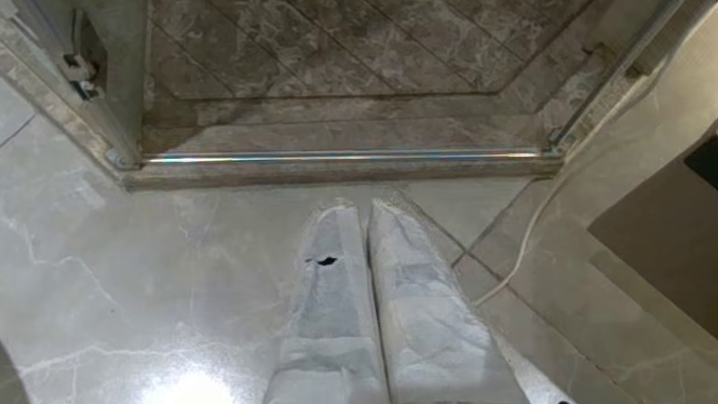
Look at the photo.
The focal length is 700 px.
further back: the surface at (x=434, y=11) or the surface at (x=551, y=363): the surface at (x=434, y=11)
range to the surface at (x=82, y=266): 36.2 inches
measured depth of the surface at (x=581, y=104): 36.5 inches
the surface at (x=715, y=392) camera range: 36.4 inches
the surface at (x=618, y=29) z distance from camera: 38.9 inches
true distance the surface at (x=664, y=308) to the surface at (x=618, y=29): 14.7 inches
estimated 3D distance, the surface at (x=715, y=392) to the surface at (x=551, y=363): 8.4 inches
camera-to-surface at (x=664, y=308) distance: 37.7 inches
